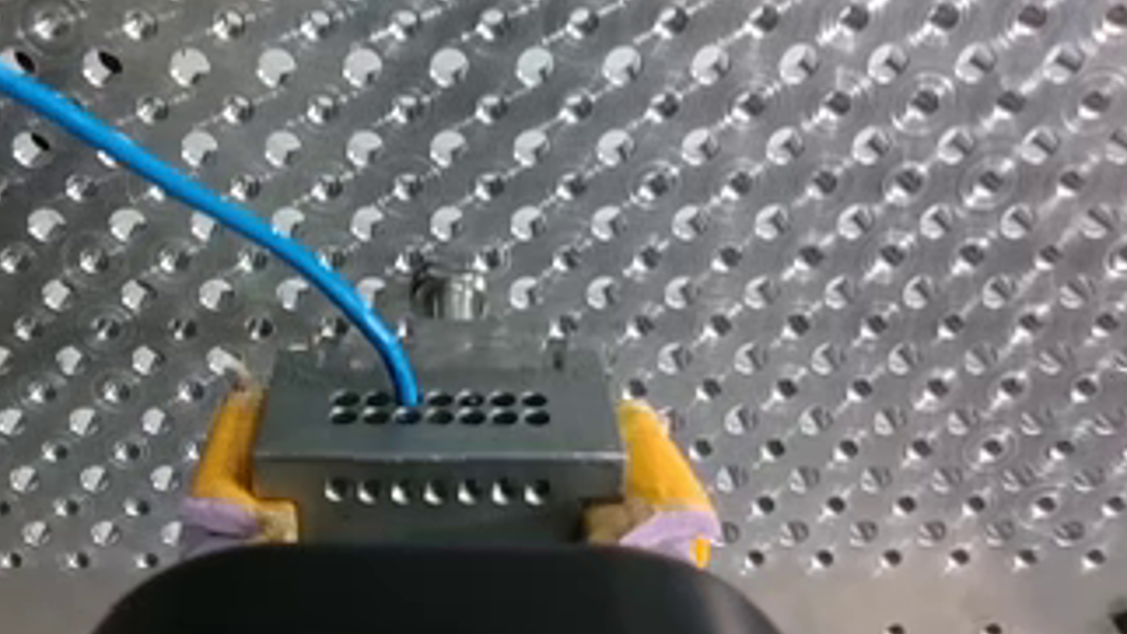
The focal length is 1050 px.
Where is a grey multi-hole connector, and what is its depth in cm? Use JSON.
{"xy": [477, 467], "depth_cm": 11.4}
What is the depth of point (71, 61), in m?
0.239
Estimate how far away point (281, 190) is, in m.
0.252
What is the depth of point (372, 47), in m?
0.236
